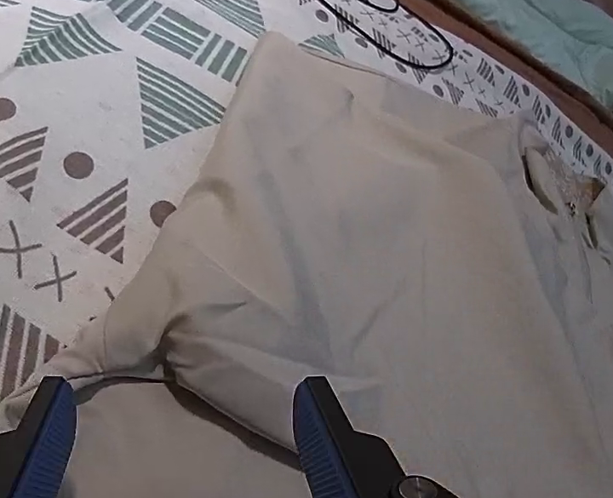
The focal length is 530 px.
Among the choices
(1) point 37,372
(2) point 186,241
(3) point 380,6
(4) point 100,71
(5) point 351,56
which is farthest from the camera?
(3) point 380,6

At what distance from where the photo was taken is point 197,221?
0.670ft

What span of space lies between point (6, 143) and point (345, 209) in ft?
0.550

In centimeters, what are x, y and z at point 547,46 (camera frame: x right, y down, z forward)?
(46.2, -35.9, 84.4)

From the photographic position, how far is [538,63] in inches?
30.14

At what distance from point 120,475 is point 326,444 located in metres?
0.086

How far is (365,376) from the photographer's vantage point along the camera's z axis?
21.8 centimetres

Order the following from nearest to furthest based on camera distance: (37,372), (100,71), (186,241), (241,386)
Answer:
(37,372) < (241,386) < (186,241) < (100,71)

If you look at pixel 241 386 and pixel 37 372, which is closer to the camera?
pixel 37 372

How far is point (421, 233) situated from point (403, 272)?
0.040 m

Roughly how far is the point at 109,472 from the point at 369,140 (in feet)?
0.838

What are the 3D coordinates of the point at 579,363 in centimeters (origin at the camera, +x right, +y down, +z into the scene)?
(19.4, 7.6, 32.4)

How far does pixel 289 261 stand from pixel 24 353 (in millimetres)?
114

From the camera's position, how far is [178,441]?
15.9 centimetres

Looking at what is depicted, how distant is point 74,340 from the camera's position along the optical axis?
15.9 cm

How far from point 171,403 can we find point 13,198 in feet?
0.327

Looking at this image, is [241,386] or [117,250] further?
[117,250]

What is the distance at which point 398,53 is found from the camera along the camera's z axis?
0.496m

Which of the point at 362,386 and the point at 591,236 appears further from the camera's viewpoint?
the point at 591,236

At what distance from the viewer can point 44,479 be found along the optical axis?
79 mm

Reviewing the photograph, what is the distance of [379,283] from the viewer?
0.257 m

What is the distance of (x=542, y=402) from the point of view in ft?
0.917

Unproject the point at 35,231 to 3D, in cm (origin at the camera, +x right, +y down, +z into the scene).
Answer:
(-10.2, -0.7, 17.9)
